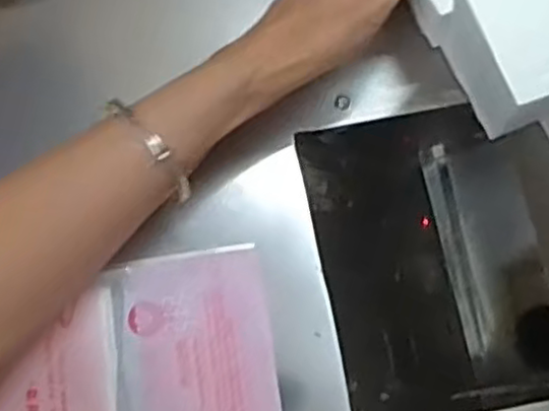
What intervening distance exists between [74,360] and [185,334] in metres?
0.060

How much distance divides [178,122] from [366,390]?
20.0 cm

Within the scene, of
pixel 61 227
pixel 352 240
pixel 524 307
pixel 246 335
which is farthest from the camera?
pixel 524 307

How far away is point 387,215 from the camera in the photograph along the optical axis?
51.5cm

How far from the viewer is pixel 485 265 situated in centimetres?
55.5

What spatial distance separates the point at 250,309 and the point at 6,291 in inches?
5.32

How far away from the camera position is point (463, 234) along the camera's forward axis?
568 mm

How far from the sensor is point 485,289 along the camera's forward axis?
0.554 m

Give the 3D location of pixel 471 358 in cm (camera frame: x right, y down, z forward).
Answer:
(15.1, 11.8, 55.2)

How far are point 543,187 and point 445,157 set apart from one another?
0.514 ft

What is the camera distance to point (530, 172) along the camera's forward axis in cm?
42.6

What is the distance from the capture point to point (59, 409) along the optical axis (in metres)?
0.367

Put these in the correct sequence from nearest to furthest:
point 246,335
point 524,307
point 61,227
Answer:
1. point 61,227
2. point 246,335
3. point 524,307

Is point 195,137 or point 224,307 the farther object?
point 224,307

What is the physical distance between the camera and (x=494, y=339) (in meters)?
0.546

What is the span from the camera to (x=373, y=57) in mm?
432

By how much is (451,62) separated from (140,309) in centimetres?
23.3

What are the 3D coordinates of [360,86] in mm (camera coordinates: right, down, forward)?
(52, -72, 429)

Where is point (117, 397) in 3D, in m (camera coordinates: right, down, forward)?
(-0.083, 0.101, 0.375)

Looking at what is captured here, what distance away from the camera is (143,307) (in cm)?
39.1

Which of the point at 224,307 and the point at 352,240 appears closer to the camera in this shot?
the point at 224,307

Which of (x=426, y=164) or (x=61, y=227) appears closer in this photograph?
(x=61, y=227)

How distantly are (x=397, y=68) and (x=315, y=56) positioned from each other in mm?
97
